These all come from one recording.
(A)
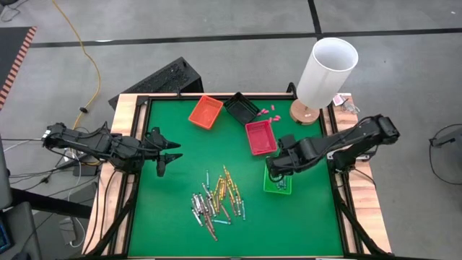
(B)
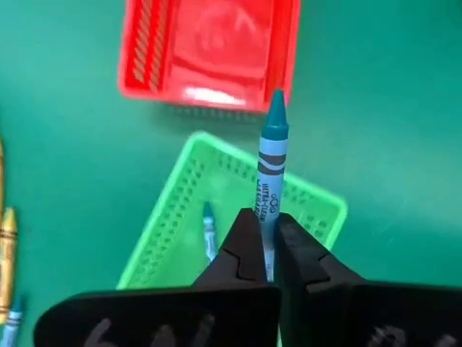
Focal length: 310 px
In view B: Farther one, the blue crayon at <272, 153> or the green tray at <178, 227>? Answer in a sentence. The green tray is farther.
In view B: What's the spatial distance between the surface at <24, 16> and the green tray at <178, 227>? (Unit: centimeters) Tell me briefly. approx 23.2 centimeters
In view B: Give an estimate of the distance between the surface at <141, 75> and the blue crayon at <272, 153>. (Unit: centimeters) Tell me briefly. roughly 17.2 centimeters
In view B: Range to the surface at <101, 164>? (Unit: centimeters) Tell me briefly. Maybe 26.2 centimeters.
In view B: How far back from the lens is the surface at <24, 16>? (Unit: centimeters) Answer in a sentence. It's about 27.9 centimeters away.
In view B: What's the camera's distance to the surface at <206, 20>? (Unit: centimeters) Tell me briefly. Depth: 26.4 centimeters.
